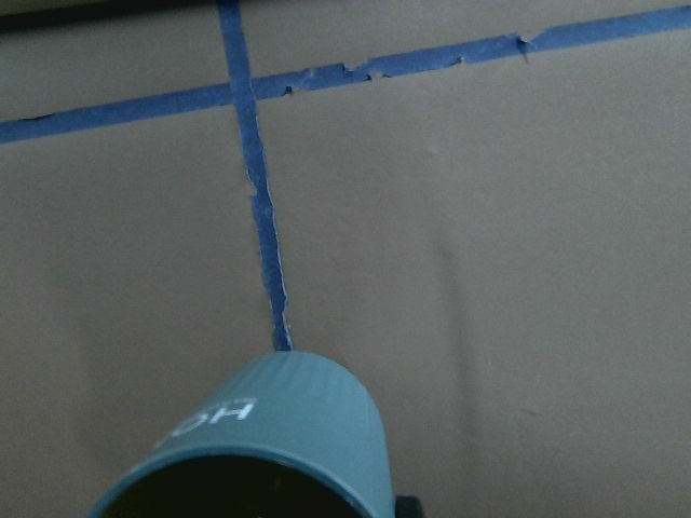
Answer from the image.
Question: Pixel (598, 133) to pixel (151, 231), how far? (Unit: centimetres)
Answer: 20.7 centimeters

Question: the depth at pixel (409, 329)? (Unit: centimetres)
Answer: 22.8 centimeters

Question: Measure how far pixel (539, 411) and pixel (333, 332) are from each other. (Unit: centimetres)
Answer: 10.1 centimeters

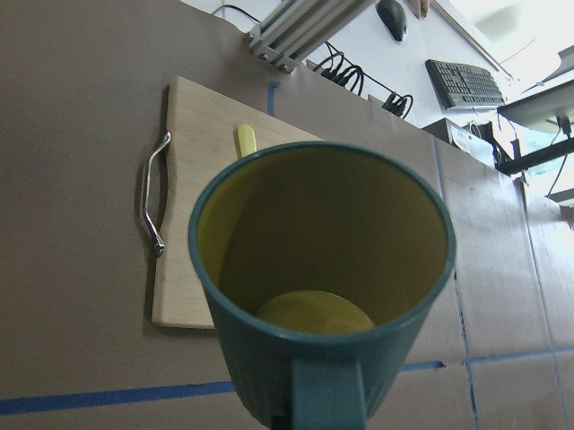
Question: Pixel (422, 359) to pixel (91, 399), how far? (Unit: centimetres)
Answer: 43.5 centimeters

Question: the depth at pixel (91, 399)? (Unit: centimetres)
Answer: 30.0 centimeters

Question: Measure how far pixel (407, 196) and pixel (264, 114) are from each other. (Unit: centimetres)
Answer: 36.6 centimeters

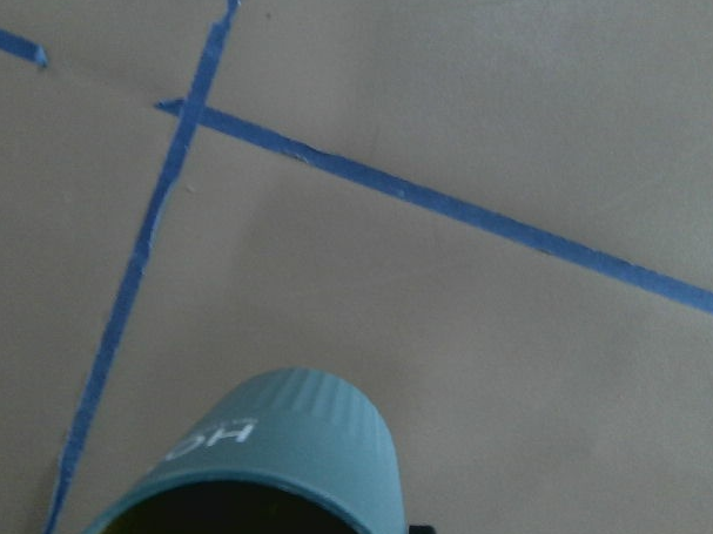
Question: Pixel (511, 383) to pixel (9, 526), how far? (Unit: centimetres)
Answer: 27.5 centimeters

Question: the depth at pixel (362, 303)? (Unit: centimetres)
Answer: 27.6 centimeters

Question: Measure how far pixel (337, 441) and pixel (195, 177) are from each other. (Unit: centimetres)
Answer: 18.2 centimeters

